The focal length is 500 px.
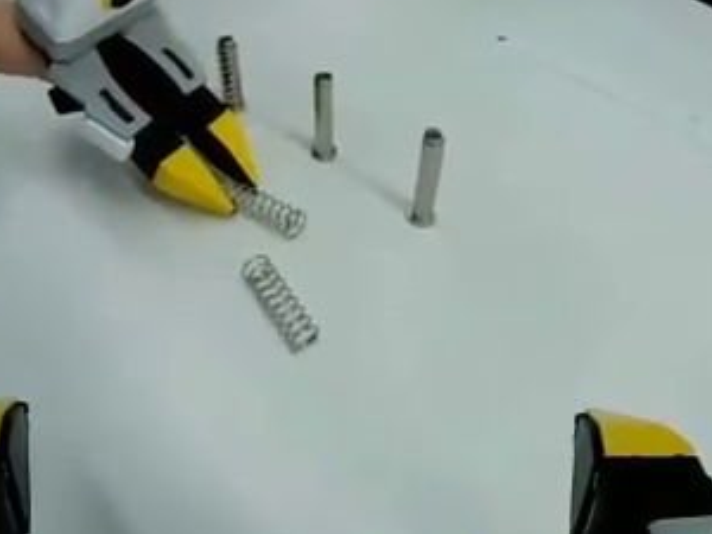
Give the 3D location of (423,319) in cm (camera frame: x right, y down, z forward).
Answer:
(3.3, 2.5, 24.1)

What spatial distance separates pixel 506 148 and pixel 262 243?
185mm

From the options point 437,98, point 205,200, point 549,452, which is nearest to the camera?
point 549,452

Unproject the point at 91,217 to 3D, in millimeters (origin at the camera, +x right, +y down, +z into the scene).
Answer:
(-159, -27, 272)

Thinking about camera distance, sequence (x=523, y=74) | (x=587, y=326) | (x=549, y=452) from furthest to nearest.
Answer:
(x=523, y=74)
(x=587, y=326)
(x=549, y=452)

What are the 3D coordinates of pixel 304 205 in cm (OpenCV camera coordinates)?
(-2.9, -3.6, 28.9)

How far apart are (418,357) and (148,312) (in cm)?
13.1

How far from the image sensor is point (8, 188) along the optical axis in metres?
0.286

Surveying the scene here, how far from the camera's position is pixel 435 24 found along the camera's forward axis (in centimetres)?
48.1

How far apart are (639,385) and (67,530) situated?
261mm

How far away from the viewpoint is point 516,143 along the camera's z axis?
1.119 ft

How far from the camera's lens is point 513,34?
0.477 meters

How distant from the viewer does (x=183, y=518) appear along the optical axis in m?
0.171

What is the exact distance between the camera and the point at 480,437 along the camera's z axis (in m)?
0.202

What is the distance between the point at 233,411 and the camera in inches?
8.02

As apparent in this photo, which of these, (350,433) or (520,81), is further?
(520,81)

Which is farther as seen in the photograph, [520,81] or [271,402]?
[520,81]

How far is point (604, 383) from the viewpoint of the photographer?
0.219 m

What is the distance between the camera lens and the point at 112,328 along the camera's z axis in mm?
224

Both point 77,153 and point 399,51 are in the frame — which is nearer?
point 77,153

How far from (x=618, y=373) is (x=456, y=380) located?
84mm

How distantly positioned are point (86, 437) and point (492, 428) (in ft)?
0.567

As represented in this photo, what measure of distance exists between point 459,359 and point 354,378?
49 mm
